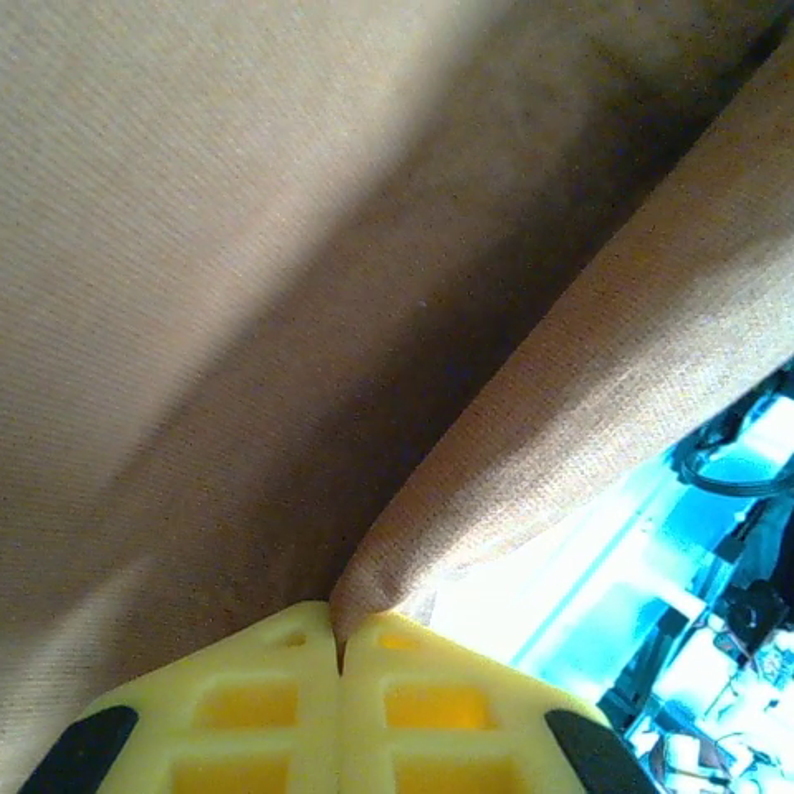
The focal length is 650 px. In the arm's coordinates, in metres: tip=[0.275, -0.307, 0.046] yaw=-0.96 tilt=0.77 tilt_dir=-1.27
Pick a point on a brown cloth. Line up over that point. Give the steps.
Brown cloth: pixel (176, 272)
Where the gripper would land: (245, 544)
Error right in the image ≈ -0.002 m
Error up in the image ≈ 0.049 m
Image right, in the arm's axes = (cos(yaw), sin(yaw)) = (cos(-0.96), sin(-0.96)) = (0.574, -0.819)
Image up, in the arm's axes = (-sin(yaw), cos(yaw)) = (0.819, 0.574)
Move = error right × image right + error up × image up = -0.002 × (0.574, -0.819) + 0.049 × (0.819, 0.574) = (0.039, 0.030) m
Goal = tip + move = (0.275, -0.307) + (0.039, 0.030) = (0.314, -0.277) m
Distance to move = √(0.039² + 0.030²) = 0.049 m
Lined up before moving (within 0.02 m)? 0.049 ≥ 0.02, so no
